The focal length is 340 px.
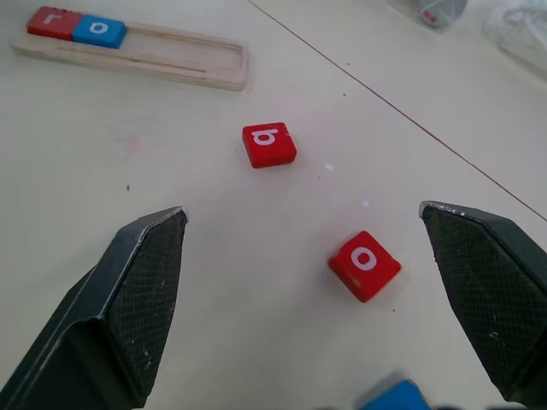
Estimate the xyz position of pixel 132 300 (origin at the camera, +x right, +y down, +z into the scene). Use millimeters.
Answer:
(-27, 19, 65)

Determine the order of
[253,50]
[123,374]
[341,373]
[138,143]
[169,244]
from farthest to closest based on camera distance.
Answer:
[253,50] → [138,143] → [341,373] → [169,244] → [123,374]

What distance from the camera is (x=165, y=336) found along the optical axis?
81mm

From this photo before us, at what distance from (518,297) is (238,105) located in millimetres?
217

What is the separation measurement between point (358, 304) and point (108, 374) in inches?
5.53

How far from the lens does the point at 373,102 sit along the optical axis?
0.904ft

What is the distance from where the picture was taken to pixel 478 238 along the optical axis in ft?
0.247

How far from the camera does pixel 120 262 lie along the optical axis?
66 mm

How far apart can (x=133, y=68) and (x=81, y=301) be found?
233mm

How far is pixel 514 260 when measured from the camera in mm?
65

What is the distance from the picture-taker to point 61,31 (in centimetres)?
24.5

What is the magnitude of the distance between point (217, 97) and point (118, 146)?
8.1cm

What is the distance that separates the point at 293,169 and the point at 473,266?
15.2 cm

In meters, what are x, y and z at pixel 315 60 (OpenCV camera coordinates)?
(0.041, -0.128, 0.298)

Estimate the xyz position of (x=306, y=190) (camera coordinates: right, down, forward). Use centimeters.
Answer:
(2.3, -0.9, 21.3)

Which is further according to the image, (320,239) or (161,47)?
(161,47)

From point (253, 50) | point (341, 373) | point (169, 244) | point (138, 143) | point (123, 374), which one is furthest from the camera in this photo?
point (253, 50)

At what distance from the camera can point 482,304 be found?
0.074m

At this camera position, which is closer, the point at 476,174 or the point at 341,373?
the point at 341,373

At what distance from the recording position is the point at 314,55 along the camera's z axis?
302 millimetres

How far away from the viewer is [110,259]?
6.8cm
